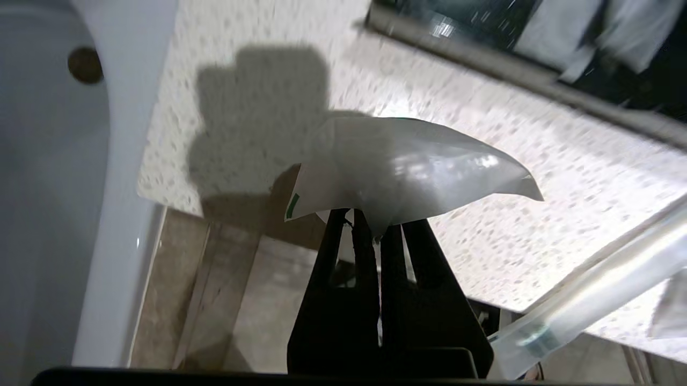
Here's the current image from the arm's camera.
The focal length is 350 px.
| spatial distance pixel <272, 319> to the counter at <536, 214> | 118.3 cm |
| depth reading for pixel <461, 80> | 19.3 cm |
| real distance pixel <82, 342> to pixel <548, 344> | 58.1 cm |
